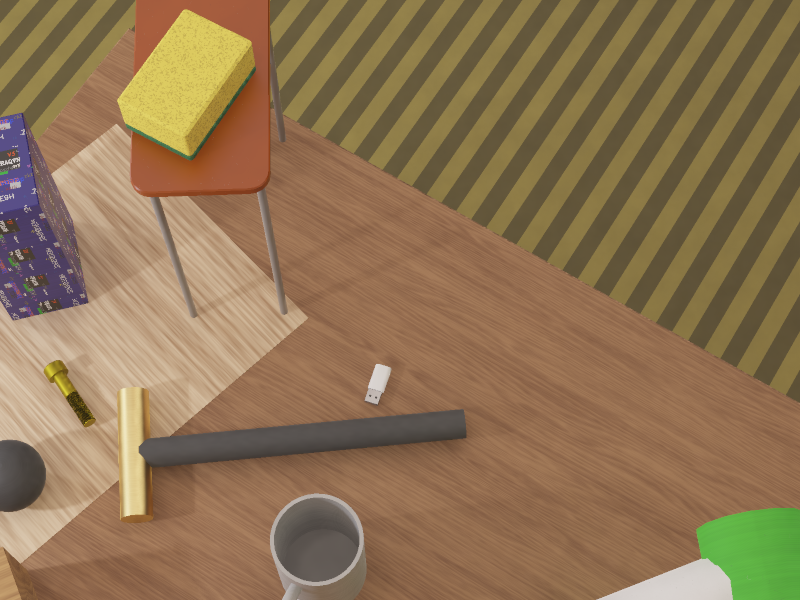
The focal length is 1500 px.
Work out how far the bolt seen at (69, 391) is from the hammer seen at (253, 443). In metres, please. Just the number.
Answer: 0.17
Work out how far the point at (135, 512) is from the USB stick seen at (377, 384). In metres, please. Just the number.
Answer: 0.23
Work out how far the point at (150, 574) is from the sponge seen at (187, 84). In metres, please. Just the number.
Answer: 0.42
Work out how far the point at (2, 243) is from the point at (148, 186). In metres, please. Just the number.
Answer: 0.19
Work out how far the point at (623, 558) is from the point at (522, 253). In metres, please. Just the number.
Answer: 0.28
